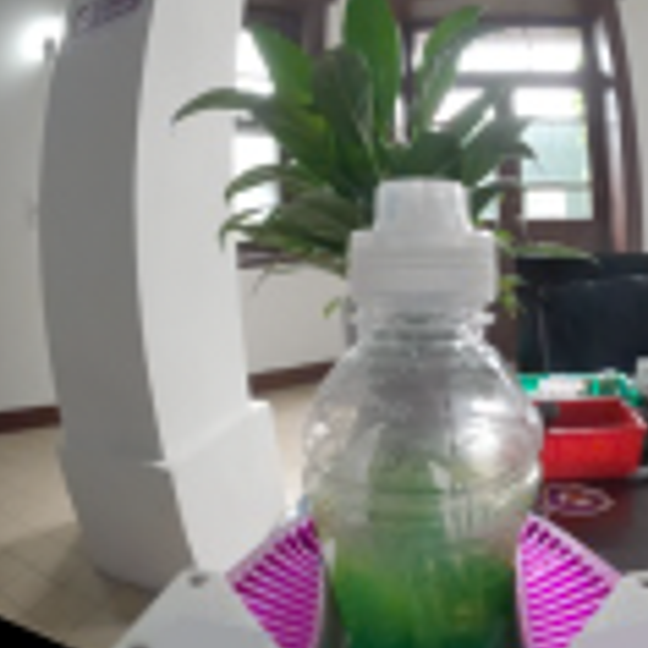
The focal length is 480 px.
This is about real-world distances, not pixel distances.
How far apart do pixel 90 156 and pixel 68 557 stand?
143.8cm

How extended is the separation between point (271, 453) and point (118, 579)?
2.482 feet

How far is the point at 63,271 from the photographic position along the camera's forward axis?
1.175 metres

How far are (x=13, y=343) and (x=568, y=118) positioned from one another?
435.0 cm

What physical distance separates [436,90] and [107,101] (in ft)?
3.118

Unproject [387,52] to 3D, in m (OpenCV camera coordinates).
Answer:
(0.057, -0.299, 0.466)

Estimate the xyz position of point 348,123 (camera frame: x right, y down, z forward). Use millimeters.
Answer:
(16, -178, 404)

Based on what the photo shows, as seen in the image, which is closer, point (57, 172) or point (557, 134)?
point (57, 172)

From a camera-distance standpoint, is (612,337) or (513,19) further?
(513,19)

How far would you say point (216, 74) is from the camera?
49.83 inches

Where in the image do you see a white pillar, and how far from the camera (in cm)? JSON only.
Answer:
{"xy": [145, 172], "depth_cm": 105.7}

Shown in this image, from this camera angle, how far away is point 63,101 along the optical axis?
1099 millimetres

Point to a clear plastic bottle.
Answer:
(420, 447)

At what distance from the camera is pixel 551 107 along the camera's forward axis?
319.7 centimetres

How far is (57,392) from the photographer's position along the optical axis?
1281mm

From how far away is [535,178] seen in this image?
3.365 metres

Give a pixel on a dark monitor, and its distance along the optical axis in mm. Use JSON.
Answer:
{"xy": [606, 310], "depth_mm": 875}

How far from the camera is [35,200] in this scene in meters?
2.622

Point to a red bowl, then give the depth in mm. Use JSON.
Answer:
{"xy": [601, 431], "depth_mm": 360}

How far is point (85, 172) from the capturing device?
42.95 inches

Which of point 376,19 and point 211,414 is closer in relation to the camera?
point 376,19
